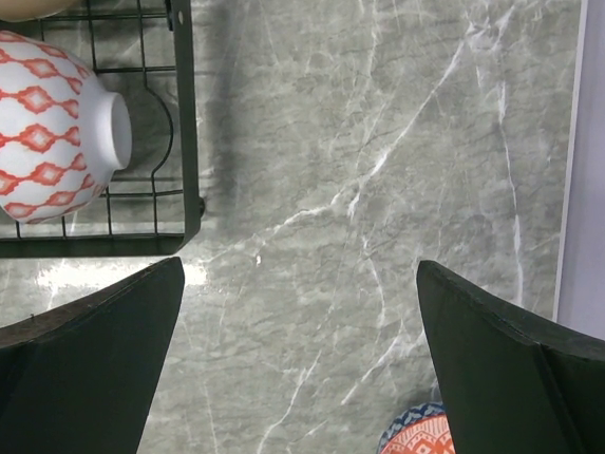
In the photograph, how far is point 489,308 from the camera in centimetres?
9.5

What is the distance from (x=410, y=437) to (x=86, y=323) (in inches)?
14.55

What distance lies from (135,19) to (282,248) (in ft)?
0.689

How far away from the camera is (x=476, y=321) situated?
0.094 m

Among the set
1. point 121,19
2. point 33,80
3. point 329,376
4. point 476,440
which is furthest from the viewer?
point 329,376

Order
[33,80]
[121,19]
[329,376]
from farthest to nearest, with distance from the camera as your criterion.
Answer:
[329,376] > [121,19] > [33,80]

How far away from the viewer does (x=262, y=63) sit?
0.319 metres

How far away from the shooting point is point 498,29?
31.4 cm

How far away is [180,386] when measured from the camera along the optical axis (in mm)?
380

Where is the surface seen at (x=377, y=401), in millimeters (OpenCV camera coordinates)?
(69, 161, 384)

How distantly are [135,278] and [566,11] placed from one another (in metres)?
0.365

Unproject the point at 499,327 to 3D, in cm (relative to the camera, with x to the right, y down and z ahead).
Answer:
(4.1, 2.1, 8.4)

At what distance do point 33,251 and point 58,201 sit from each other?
74mm

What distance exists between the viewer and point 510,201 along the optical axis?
1.127 feet

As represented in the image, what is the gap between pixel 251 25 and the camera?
31.3 centimetres

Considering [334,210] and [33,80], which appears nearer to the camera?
[33,80]

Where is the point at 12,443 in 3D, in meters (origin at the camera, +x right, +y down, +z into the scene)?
(-0.049, 0.036, 0.071)

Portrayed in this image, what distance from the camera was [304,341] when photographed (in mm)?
370

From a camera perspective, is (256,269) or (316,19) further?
(256,269)

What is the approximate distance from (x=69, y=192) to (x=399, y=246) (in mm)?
247

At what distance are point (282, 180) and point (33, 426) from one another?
277 mm

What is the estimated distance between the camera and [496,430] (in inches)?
3.33

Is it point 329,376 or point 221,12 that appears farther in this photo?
point 329,376
